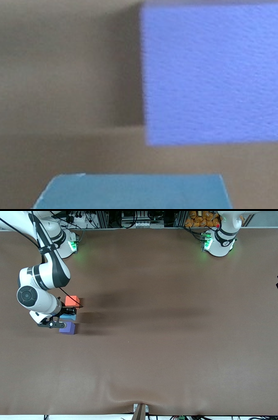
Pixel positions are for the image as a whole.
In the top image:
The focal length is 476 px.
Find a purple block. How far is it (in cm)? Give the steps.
Location: (214, 71)
Endpoints: (214, 2), (217, 142)
Size in pixels = sqrt((217 - 214)^2 + (142 - 2)^2) = 140 px
Actual size ≈ 5.8 cm
Distance from the camera = focal length * actual size / size in pixels = 476 * 5.8 / 140 = 19.7 cm
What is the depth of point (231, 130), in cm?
20.2
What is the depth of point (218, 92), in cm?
19.7
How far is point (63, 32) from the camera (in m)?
0.249
